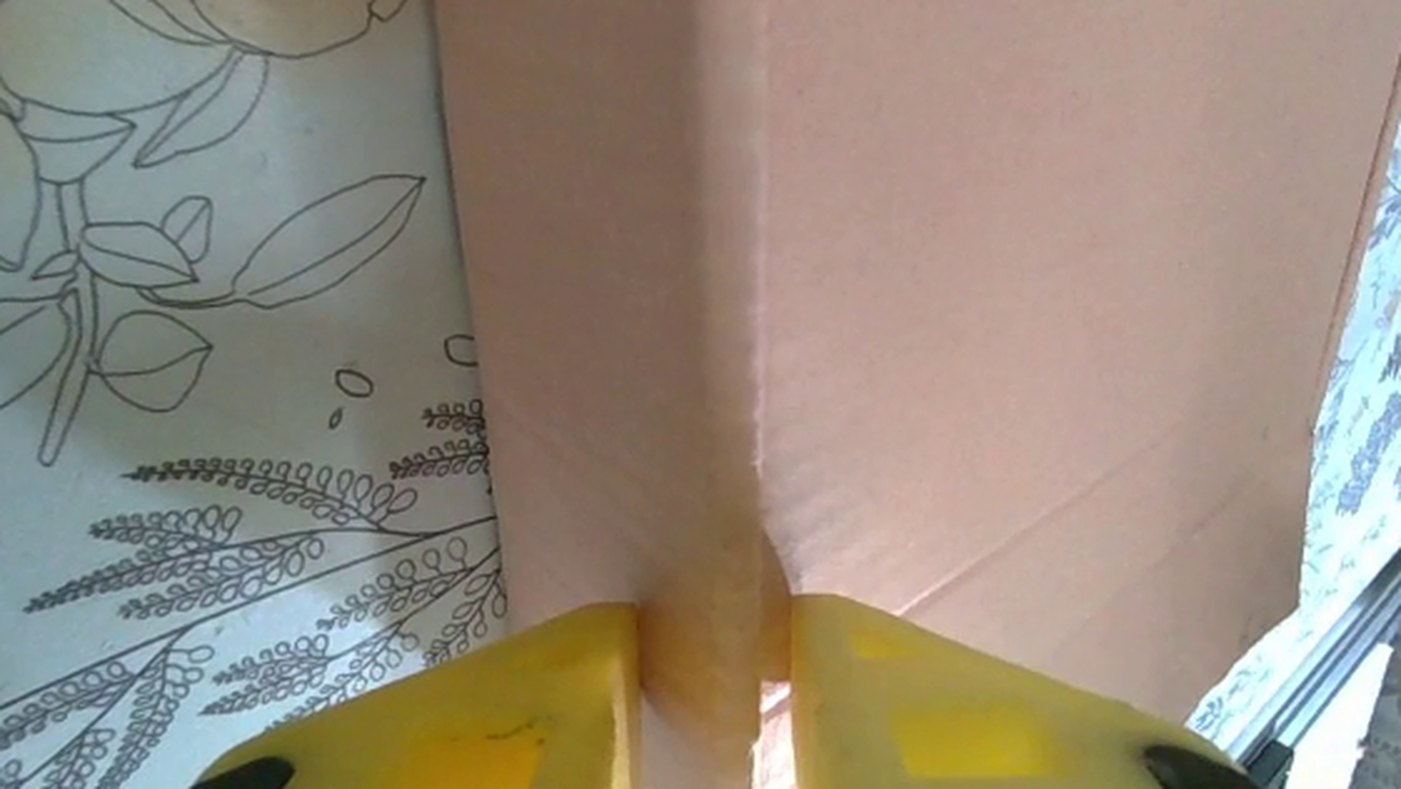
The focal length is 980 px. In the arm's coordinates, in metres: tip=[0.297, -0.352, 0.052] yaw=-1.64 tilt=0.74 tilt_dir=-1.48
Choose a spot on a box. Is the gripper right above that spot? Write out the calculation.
Box: pixel (1040, 188)
Spot straight below the gripper: (716, 647)
Error right in the image ≈ 0.034 m
Error up in the image ≈ 0.040 m
Image right, in the arm's axes = (cos(yaw), sin(yaw)) = (cos(-1.64), sin(-1.64)) = (-0.069, -0.998)
Image up, in the arm's axes = (-sin(yaw), cos(yaw)) = (0.998, -0.069)
Move = error right * image right + error up * image up = 0.034 * (-0.069, -0.998) + 0.040 * (0.998, -0.069) = (0.038, -0.037) m
Goal = tip + move = (0.297, -0.352) + (0.038, -0.037) = (0.335, -0.389) m
Length of the move = sqrt(0.038^2 + (-0.037)^2) = 0.053 m
Lined up (within 0.02 m)? 0.053 >= 0.02, so no
